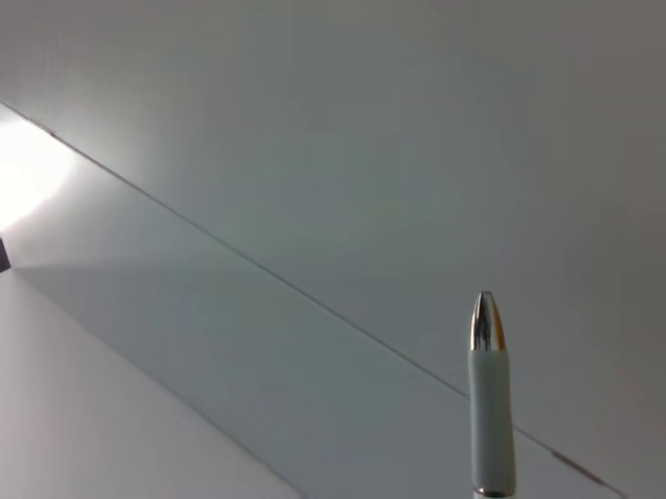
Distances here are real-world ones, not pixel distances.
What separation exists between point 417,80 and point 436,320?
0.212 meters

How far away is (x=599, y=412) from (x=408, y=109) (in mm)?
276

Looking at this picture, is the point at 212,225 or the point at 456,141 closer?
the point at 456,141

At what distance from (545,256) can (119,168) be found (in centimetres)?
49.4

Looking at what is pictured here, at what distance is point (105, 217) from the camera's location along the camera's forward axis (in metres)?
0.809

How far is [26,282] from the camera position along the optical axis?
110.9 centimetres

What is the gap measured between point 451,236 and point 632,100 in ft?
0.538

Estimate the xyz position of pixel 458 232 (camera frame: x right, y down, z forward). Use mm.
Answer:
(90, -14, 481)

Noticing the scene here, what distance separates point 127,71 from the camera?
61.7 cm

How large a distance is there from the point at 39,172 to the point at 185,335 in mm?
293

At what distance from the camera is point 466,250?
19.10 inches

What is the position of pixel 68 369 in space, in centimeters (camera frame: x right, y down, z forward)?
(-42.6, 18.6, 99.6)

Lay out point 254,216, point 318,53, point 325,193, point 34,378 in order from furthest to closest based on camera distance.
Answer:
point 34,378 → point 254,216 → point 325,193 → point 318,53

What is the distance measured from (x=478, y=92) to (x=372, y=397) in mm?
367

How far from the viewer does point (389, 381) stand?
2.071 feet

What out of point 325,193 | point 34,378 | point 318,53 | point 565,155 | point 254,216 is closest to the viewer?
point 565,155

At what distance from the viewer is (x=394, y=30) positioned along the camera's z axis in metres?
0.425

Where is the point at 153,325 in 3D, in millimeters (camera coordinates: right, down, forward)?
(-265, 107, 898)

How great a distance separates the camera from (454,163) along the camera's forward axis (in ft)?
1.483

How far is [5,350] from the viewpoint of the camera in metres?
1.000

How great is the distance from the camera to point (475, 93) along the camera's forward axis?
1.362ft

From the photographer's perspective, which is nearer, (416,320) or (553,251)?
(553,251)

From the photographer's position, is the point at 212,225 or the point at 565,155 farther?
the point at 212,225
